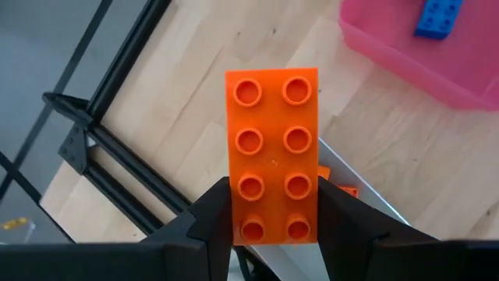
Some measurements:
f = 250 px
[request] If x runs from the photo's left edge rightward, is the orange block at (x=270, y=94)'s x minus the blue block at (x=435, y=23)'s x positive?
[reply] no
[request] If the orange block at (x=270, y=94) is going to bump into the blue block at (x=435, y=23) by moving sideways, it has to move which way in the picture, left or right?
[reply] right
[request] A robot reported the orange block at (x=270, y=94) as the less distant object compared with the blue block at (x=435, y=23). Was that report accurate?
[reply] yes
